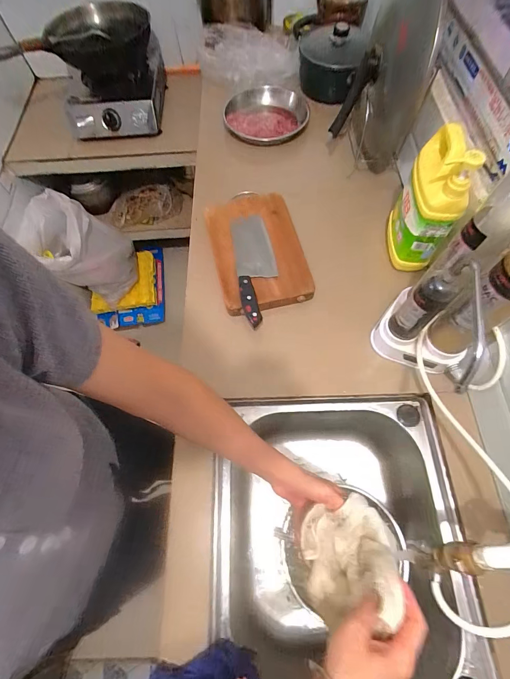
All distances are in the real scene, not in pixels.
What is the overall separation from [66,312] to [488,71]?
68.6 cm

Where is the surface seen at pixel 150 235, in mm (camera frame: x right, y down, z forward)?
(-466, -464, 1427)

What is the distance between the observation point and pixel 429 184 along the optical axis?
51.5cm

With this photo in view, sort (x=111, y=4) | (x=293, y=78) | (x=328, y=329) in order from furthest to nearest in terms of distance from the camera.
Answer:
(x=111, y=4), (x=293, y=78), (x=328, y=329)

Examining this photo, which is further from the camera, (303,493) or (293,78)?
(293,78)

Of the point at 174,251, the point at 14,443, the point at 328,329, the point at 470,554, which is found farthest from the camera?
the point at 174,251

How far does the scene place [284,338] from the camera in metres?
0.680

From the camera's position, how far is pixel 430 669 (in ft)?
1.477

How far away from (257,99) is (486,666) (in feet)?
4.051

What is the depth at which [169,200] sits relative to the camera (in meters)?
1.363

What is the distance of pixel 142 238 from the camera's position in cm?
144.1

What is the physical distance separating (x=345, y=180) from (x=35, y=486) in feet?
2.898

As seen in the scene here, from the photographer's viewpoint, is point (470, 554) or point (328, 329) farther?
point (328, 329)

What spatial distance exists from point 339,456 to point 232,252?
490mm

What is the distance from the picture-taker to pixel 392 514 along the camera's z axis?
2.114 feet

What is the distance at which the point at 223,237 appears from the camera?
2.206ft

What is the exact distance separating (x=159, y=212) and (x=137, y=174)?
0.545ft

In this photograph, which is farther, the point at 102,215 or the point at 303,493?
the point at 102,215

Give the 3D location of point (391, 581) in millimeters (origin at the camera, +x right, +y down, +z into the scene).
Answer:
(154, 274, 362)

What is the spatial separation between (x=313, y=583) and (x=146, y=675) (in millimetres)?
250

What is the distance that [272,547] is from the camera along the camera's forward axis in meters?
0.665

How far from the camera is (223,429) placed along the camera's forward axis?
0.436 metres

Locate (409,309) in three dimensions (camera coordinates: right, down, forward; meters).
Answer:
(0.230, -0.044, 0.478)
